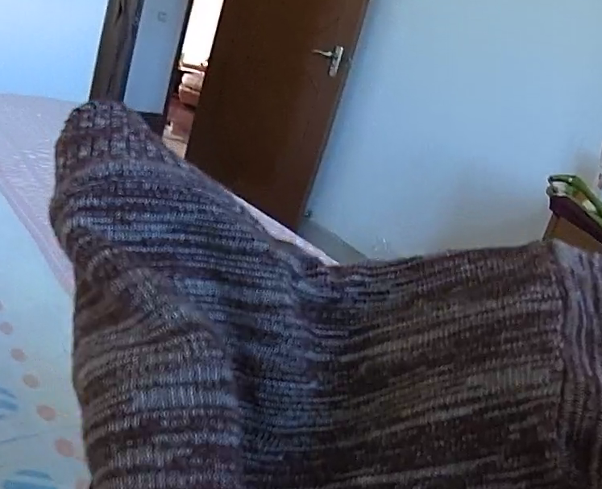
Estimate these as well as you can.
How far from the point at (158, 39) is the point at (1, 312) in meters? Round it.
about 4.0 m
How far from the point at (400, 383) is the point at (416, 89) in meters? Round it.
about 2.2 m
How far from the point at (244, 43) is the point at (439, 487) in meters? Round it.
about 2.7 m
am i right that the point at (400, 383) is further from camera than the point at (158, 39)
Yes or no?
no
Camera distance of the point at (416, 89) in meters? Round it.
about 2.1 m
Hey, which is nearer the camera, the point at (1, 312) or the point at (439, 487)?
the point at (439, 487)
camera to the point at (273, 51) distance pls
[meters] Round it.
about 2.4 m
